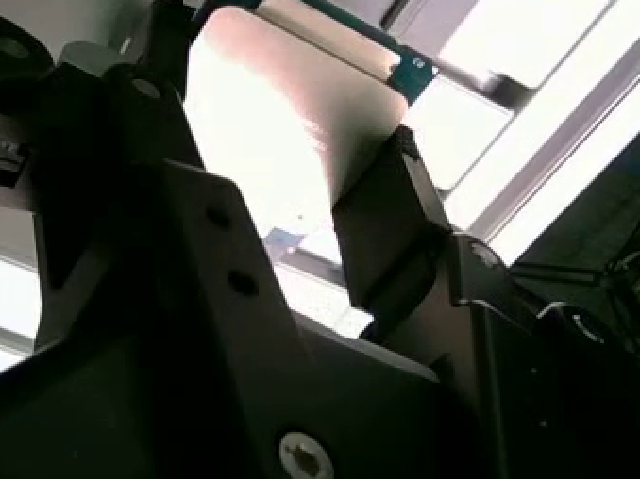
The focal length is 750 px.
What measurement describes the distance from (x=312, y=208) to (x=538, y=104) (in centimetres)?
9.6

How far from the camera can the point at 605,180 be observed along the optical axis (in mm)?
1336

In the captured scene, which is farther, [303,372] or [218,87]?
[218,87]

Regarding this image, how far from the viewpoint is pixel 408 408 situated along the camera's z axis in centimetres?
8.9

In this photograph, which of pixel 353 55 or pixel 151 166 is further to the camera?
pixel 353 55

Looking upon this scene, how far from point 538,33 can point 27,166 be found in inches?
5.95

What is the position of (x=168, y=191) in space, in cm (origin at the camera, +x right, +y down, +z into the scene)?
(-1.8, -0.6, 8.6)

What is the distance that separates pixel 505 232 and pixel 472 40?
0.229ft

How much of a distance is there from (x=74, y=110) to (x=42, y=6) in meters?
0.086

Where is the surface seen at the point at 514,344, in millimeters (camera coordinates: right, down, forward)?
(25, 13, 103)

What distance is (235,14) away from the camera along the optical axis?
13.1 cm

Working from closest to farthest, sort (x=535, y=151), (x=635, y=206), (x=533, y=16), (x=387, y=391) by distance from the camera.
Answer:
(x=387, y=391) < (x=533, y=16) < (x=535, y=151) < (x=635, y=206)

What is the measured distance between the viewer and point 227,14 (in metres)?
0.131

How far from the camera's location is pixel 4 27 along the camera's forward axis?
0.345 feet

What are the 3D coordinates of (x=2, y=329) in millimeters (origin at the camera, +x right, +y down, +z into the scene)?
(-112, 32, 256)

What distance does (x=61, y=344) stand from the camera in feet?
0.241

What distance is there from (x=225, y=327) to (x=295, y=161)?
0.078 m

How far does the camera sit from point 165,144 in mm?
99

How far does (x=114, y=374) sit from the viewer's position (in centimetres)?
7.2

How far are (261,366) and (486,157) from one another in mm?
171

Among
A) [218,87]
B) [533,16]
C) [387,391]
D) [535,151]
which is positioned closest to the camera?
[387,391]

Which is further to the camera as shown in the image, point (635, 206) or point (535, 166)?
point (635, 206)

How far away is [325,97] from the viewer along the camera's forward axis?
0.143 m
